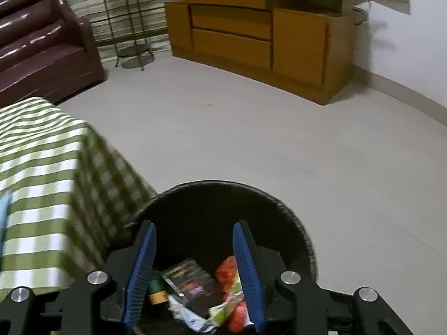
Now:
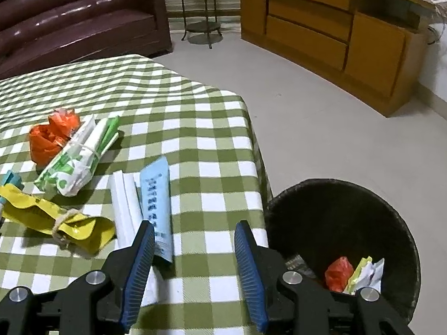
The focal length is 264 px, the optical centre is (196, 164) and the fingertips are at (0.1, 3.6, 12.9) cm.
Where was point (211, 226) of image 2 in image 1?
[24, 234]
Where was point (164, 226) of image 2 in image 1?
out of view
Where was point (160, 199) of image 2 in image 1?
out of view
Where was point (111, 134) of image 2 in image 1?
out of view
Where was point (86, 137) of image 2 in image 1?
out of view
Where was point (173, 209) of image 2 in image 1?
[7, 225]
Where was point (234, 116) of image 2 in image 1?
[72, 143]
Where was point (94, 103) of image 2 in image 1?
out of view
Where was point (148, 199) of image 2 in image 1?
out of view
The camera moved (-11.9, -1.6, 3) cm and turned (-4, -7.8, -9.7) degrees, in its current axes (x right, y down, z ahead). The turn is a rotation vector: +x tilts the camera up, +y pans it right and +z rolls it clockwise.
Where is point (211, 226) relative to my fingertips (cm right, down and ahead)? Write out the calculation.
Match in image 1: (24, 234)
Lens distortion: too large to triangulate
Depth by eye: about 15.0 cm
Right of the camera = (x - centre x) * depth / focal length = (211 - 196) * 15.0 / 264 = 0.9 cm
Down from the camera = (y - centre y) * depth / focal length = (226 - 164) * 15.0 / 264 = 3.5 cm
From the fingertips = (right, down, depth) - fingertips = (0.9, 3.5, 15.0) - (0.1, 3.6, 12.9) = (0.8, -0.1, 2.1) cm
Between the fingers? no
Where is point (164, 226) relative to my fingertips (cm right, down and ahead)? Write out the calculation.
Match in image 1: out of view, so can't triangulate
Depth by eye: about 14.0 cm
Right of the camera = (x - centre x) * depth / focal length = (164 - 196) * 14.0 / 264 = -1.7 cm
Down from the camera = (y - centre y) * depth / focal length = (226 - 164) * 14.0 / 264 = 3.3 cm
From the fingertips = (right, down, depth) - fingertips = (-1.7, 3.3, 14.0) - (0.1, 3.6, 12.9) = (-1.8, -0.3, 1.1) cm
Between the fingers? maybe
